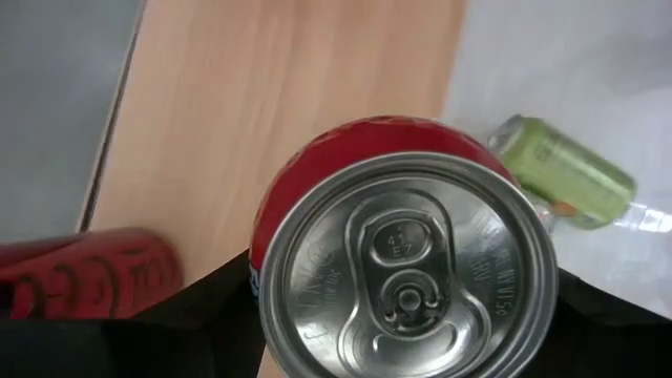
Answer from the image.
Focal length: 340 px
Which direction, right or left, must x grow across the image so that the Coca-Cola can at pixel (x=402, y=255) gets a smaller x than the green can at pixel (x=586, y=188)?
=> Right
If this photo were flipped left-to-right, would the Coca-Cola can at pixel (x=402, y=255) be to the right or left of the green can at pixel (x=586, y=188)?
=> Right
